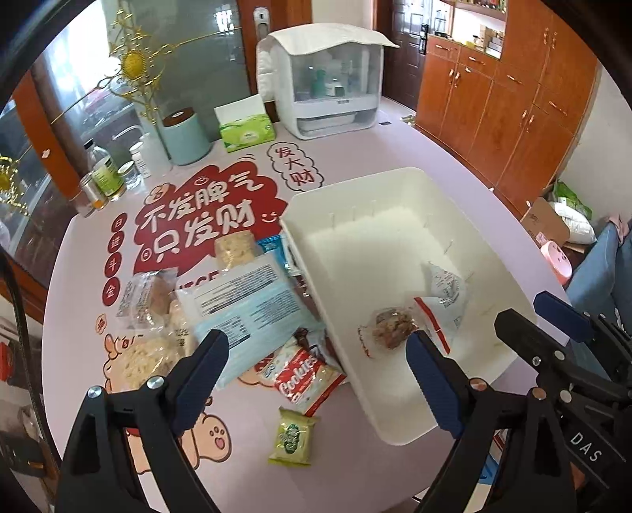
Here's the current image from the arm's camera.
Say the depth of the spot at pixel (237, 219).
About 41.9 centimetres.

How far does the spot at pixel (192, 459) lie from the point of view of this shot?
About 21.2 centimetres.

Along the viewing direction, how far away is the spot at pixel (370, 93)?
About 48.6 centimetres.

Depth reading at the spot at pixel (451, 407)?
About 6.4 centimetres.

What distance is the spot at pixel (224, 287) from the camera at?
About 27.7 centimetres.

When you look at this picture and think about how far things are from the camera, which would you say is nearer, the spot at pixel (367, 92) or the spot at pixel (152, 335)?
The spot at pixel (152, 335).

